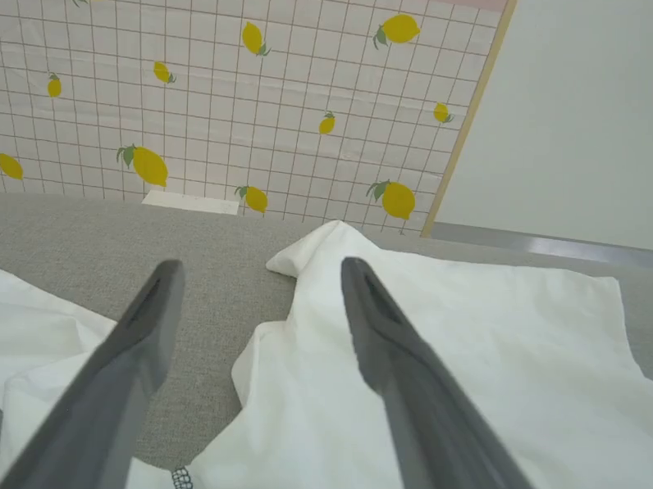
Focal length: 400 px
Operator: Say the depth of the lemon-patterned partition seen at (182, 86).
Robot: approximately 31.8 inches
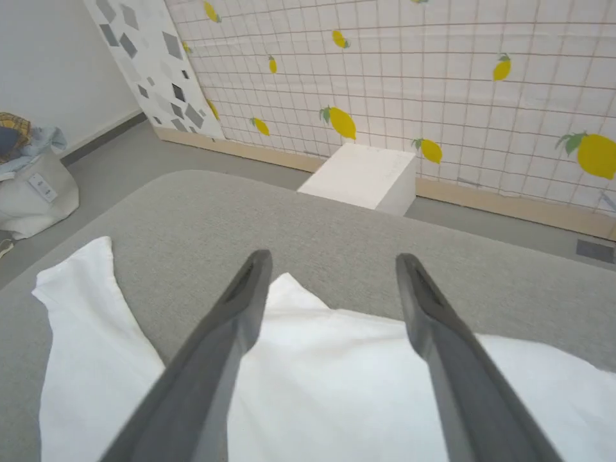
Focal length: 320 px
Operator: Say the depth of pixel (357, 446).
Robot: approximately 7.3 inches
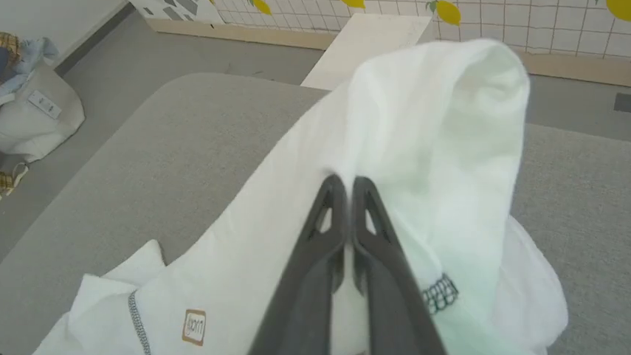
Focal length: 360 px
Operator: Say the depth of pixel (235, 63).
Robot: approximately 50.7 inches
